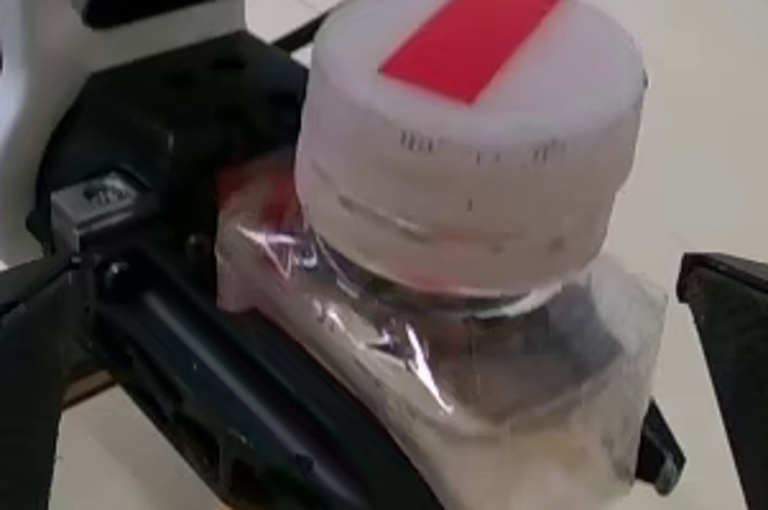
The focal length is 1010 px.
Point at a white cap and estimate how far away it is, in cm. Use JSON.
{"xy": [480, 184], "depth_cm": 10.7}
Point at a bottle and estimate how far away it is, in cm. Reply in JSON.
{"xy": [424, 248], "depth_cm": 11.3}
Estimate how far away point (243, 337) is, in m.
0.136
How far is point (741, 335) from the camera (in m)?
0.093
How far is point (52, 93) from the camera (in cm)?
18.4
